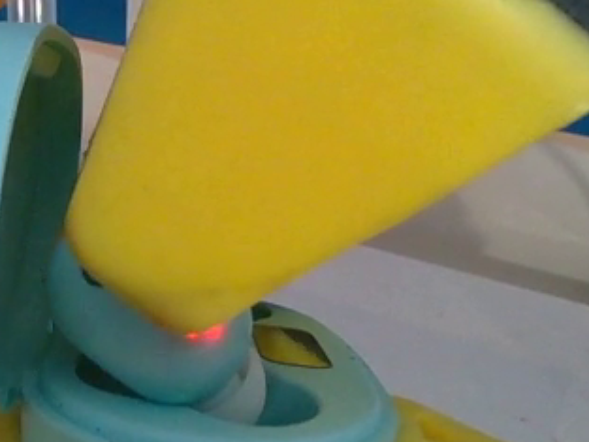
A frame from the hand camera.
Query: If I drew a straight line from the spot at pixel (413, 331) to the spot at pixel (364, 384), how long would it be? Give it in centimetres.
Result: 53 cm.
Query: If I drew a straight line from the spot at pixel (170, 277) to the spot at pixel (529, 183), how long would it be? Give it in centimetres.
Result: 71 cm.
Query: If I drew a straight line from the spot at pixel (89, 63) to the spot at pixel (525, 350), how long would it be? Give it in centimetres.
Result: 56 cm.
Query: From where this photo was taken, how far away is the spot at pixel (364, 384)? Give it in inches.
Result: 3 in.
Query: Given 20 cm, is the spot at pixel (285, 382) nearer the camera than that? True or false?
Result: True.
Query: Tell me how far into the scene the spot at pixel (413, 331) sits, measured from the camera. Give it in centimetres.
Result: 61 cm.
